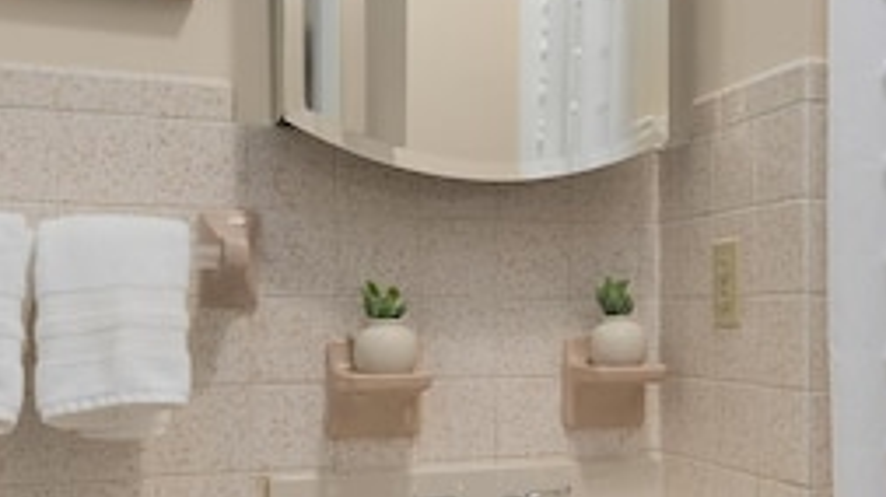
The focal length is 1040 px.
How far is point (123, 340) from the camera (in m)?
1.221
